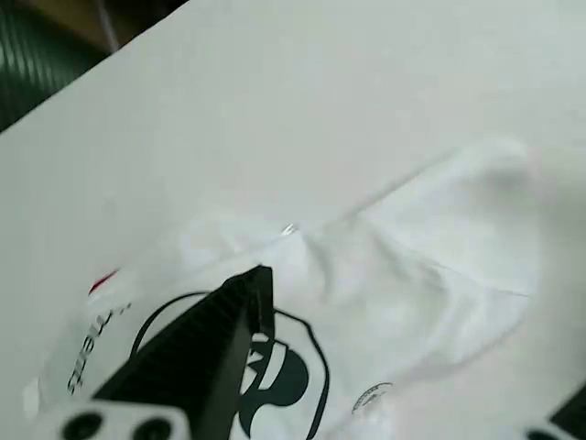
The range from the camera to the white shirt @ (394, 293) is 27.7 centimetres.
Between the spot at pixel (203, 33) and the spot at pixel (269, 356), the lens is nearest to the spot at pixel (269, 356).
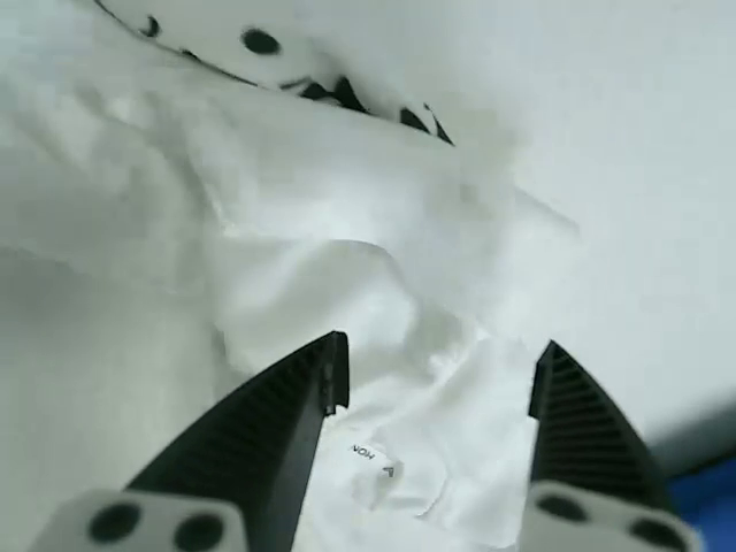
The range from the camera to the spot at pixel (71, 362) is 20.7 centimetres.
Between the spot at pixel (327, 31) and the spot at pixel (449, 522), the lens is nearest to the spot at pixel (327, 31).
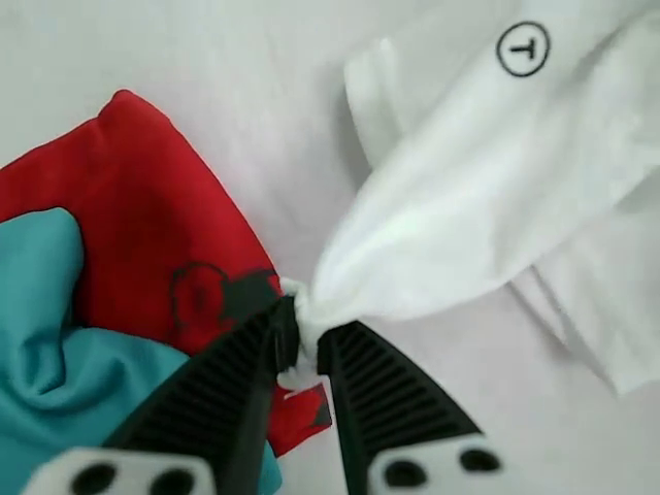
The range from the camera to the teal shirt @ (57, 321) is 16.9 centimetres.
Between the white shirt @ (485, 197) and the red shirt @ (145, 232), the lens is nearest to the white shirt.
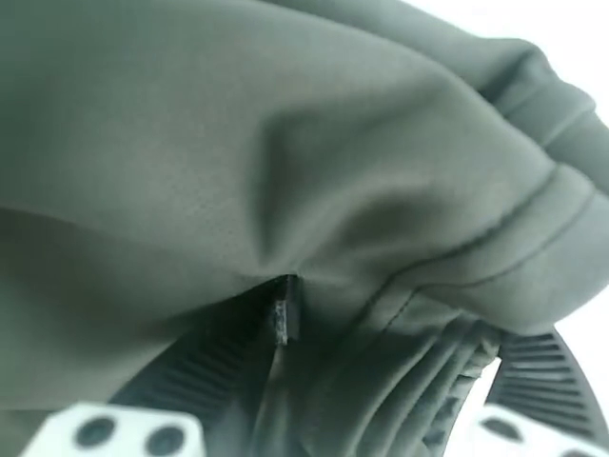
The range from the camera to the spot at pixel (221, 392) is 11.0 centimetres.
